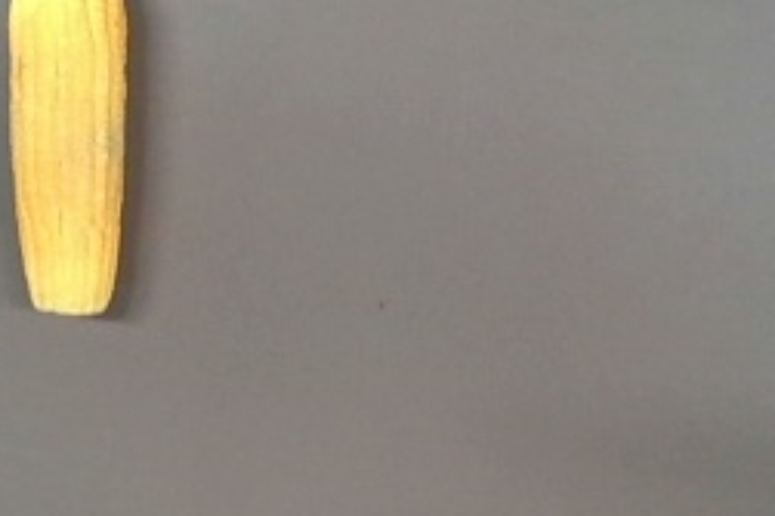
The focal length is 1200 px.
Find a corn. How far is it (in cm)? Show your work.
Position in the image: (69, 20)
Edge pixels: (10, 140), (125, 140)
Size in the image = 125 - 10 = 115 px
Physical size ≈ 5.0 cm
Distance from the camera = focal length × physical size / size in the image = 1200 × 5.0 / 115 = 52.2 cm
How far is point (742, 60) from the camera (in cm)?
55.7
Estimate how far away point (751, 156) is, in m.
0.56
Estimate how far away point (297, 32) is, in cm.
55.6
